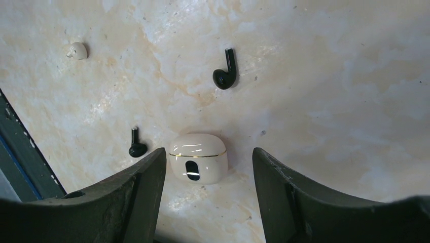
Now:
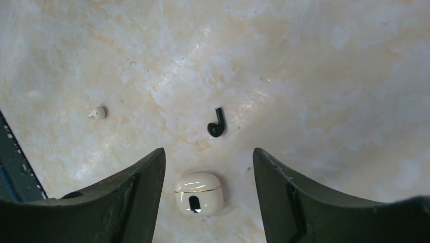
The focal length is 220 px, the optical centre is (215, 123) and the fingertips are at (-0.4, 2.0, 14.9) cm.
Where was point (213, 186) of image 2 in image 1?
[217, 151]
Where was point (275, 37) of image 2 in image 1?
out of view
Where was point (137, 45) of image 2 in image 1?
out of view
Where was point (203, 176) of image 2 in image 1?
[205, 138]
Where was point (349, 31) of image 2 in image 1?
out of view
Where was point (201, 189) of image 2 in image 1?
[201, 153]
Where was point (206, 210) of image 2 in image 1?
[205, 178]
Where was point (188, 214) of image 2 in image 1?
[185, 179]
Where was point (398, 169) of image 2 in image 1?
out of view
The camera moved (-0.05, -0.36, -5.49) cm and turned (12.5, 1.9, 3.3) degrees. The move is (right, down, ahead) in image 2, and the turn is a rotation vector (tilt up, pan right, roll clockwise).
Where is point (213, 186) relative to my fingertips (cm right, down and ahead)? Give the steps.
Match in image 1: (217, 151)
Lens distortion: small
With the camera's turn undone = (217, 151) rotated by (-12.5, -1.9, -3.3) degrees = (213, 202)
Parallax in y = 202 − 186 = 16 px
Pixels from centre = 202 − 123 = 79 px
Depth = (focal length × move down − pixels from centre × move ahead) ÷ parallax = (220 × (-0.36) − 79 × (-5.49)) ÷ 16 = (-79.2 − (-433.71)) ÷ 16 = 354.51 ÷ 16 = 22.2 cm
Right of the camera = (x − centre x) × depth ÷ focal length = (213 − 215) × 22.2 ÷ 220 = -0.2 cm
Down from the camera = (y − centre y) × depth ÷ focal length = (186 − 123) × 22.2 ÷ 220 = 6.4 cm
From the fingertips = (right, down, depth) − fingertips = (-0.2, 6.4, 22.2) − (-0.4, 2.0, 14.9) = (0.2, 4.4, 7.3) cm
Between the fingers? no
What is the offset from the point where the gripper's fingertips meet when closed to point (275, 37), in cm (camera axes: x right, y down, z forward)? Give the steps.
Match in image 1: out of view, so can't triangulate
Depth ≈ 21.1 cm
Right of the camera = (x − centre x) × depth ÷ focal length = (275 − 215) × 21.1 ÷ 220 = 5.8 cm
Down from the camera = (y − centre y) × depth ÷ focal length = (37 − 123) × 21.1 ÷ 220 = -8.2 cm
From the fingertips = (right, down, depth) − fingertips = (5.8, -8.2, 21.1) − (-0.4, 2.0, 14.9) = (6.2, -10.2, 6.2) cm
Between the fingers? no
